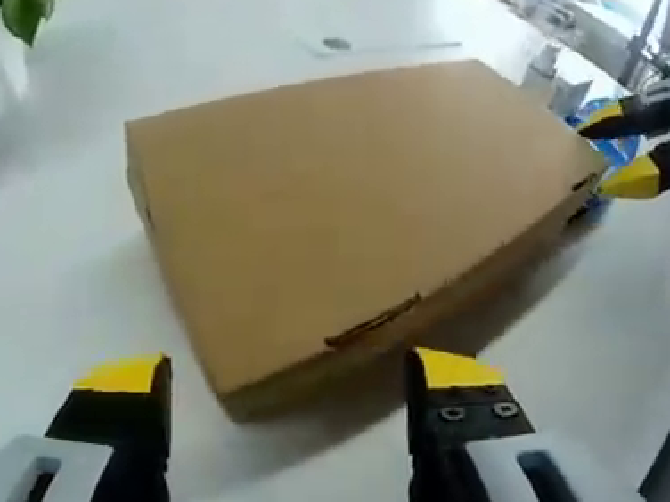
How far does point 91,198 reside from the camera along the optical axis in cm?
25.0

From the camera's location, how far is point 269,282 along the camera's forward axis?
13.3cm

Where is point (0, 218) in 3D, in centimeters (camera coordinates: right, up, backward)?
(-27.2, 1.4, -21.9)

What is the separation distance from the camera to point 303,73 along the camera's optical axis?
1.326ft

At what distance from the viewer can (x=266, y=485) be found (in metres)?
0.166

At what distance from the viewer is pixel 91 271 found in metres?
0.215

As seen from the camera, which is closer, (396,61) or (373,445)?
(373,445)

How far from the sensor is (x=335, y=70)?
0.421 meters

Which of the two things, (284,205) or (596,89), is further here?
(596,89)

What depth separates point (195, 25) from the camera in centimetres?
46.3

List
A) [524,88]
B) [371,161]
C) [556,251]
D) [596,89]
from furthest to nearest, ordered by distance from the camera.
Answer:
[596,89], [524,88], [556,251], [371,161]

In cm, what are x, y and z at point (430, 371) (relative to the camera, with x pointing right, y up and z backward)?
(2.6, -3.3, -9.6)

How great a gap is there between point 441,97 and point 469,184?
0.085 metres

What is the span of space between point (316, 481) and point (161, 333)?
122mm

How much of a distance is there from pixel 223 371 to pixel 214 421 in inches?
3.63

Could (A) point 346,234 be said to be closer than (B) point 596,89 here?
Yes

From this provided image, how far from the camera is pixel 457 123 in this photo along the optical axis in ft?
0.707

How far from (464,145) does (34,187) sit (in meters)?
0.333

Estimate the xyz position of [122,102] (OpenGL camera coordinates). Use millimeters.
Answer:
(-223, 152, -327)

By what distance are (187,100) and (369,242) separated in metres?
0.292

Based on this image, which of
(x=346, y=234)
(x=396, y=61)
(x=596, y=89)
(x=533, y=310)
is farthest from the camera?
(x=596, y=89)

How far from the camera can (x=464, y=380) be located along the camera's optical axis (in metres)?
0.092

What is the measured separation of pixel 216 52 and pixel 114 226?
295 millimetres
